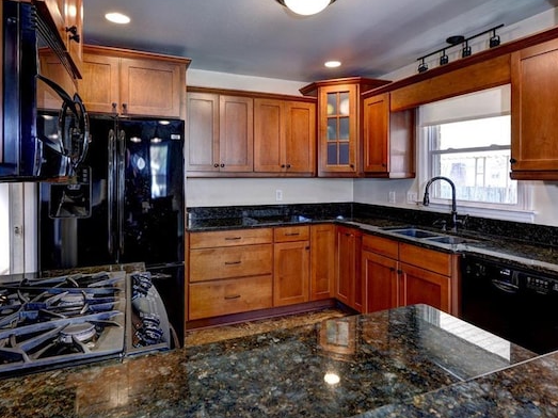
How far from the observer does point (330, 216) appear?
441 cm

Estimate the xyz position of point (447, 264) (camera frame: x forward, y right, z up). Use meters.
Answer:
(2.46, 1.09, -0.36)

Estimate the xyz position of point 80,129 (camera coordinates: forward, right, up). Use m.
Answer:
(1.27, -0.65, 0.26)

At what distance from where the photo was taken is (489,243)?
255 centimetres

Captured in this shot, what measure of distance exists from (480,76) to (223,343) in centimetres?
255

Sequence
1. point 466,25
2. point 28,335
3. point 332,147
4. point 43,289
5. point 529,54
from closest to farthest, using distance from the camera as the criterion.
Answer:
point 28,335
point 43,289
point 529,54
point 466,25
point 332,147

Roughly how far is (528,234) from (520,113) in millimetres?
866

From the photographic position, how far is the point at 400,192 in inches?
152

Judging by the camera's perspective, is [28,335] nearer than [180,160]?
Yes

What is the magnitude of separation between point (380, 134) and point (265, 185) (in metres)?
1.33

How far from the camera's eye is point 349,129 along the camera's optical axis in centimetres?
390

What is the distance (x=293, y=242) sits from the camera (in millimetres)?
3677

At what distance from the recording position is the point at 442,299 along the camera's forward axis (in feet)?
8.26

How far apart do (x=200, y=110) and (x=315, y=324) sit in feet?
9.68

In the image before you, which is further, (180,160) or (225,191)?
(225,191)

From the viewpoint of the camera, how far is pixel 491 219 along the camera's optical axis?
289 cm

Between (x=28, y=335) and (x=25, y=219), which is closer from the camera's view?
(x=28, y=335)

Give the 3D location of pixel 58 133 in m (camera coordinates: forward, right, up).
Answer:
(1.04, -0.59, 0.20)

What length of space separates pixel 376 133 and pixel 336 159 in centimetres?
51

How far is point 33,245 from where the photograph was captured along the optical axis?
284 cm

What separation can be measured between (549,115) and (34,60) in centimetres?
244

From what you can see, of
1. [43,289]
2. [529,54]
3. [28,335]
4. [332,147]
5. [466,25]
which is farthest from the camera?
[332,147]

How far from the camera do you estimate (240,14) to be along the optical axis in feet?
8.61
